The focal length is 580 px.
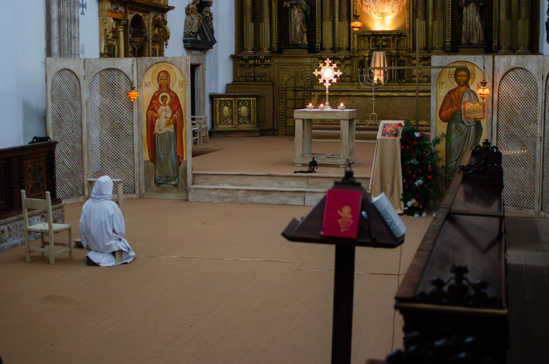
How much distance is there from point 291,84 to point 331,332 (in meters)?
13.1

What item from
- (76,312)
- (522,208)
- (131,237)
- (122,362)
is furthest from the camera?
(522,208)

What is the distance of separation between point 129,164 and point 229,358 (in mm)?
6584

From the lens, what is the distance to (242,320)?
183 inches

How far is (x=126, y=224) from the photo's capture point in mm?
8117

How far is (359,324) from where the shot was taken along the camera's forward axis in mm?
4547

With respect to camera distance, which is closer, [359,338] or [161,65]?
[359,338]

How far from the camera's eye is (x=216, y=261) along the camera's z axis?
636cm

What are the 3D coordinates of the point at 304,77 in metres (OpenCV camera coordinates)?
(0.86, -3.02, 16.81)

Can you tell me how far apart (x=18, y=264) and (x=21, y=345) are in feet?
7.48

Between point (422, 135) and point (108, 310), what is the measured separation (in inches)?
216

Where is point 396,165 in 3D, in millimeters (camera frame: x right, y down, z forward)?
(1804, -252, 8625)

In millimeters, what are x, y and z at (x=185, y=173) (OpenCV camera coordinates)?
(-1512, -140, 9914)

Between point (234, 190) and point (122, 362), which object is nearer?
point (122, 362)

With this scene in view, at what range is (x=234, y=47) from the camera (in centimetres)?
1727

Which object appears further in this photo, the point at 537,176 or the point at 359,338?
the point at 537,176

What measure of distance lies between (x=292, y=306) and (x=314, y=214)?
96.7 inches

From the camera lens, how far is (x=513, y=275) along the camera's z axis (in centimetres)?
575

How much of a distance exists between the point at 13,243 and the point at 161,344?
12.2 ft

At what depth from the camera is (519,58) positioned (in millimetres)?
8523

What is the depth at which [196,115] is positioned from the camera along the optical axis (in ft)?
51.9

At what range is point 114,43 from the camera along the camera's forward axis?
10820 millimetres

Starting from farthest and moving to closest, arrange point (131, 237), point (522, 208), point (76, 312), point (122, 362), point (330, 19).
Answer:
point (330, 19), point (522, 208), point (131, 237), point (76, 312), point (122, 362)
